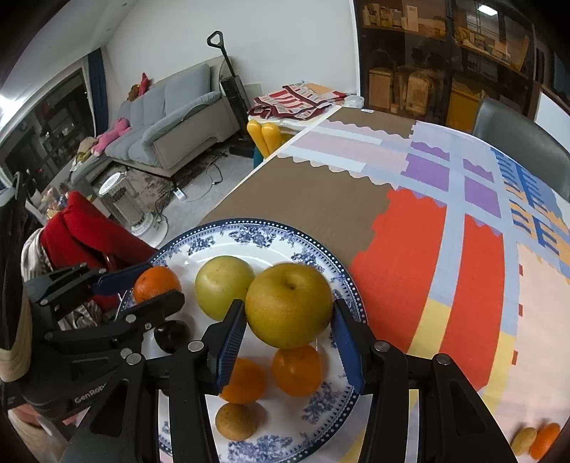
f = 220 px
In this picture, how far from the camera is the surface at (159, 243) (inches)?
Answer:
About 49.4in
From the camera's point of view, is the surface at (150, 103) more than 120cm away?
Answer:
Yes
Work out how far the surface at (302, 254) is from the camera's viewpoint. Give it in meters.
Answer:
About 0.178m
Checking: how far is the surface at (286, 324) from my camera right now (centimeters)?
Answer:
About 9.2cm
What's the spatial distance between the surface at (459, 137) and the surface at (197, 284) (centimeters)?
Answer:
About 49.1cm
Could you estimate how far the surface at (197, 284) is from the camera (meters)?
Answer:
About 0.140m
